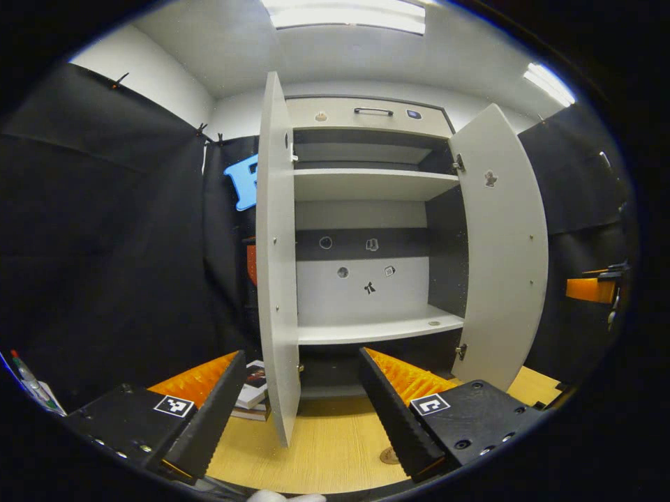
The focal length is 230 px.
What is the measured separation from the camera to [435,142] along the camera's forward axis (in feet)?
1.79

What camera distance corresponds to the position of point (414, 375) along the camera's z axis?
0.10 m

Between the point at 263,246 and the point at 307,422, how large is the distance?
605 millimetres

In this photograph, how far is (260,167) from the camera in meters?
0.23

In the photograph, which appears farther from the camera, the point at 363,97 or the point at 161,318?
the point at 161,318

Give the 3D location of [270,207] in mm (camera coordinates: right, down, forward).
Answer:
(-72, -56, 242)

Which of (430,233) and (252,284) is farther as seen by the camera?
(252,284)

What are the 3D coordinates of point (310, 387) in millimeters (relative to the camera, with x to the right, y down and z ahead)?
(-53, 425, 513)

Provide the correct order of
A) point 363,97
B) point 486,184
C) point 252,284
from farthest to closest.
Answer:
point 252,284 > point 363,97 > point 486,184

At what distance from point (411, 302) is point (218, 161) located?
1.13 meters

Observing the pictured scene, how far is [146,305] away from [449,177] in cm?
105.9

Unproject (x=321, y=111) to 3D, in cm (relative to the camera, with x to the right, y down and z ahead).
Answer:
(-2.1, -40.4, 47.0)

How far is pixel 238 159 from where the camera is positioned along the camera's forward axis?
3.184 ft

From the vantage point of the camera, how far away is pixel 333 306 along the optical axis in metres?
0.73

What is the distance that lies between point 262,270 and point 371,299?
1.909 feet

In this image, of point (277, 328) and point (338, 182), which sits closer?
point (277, 328)

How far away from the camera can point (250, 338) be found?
1019 mm

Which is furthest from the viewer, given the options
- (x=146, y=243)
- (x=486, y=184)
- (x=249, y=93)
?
(x=249, y=93)

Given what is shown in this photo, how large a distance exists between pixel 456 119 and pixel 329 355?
6.987 feet

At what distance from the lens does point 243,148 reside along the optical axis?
0.97m

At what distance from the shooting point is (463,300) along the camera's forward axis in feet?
1.78

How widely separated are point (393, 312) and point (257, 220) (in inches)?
24.39

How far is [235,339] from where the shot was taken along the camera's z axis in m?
1.00
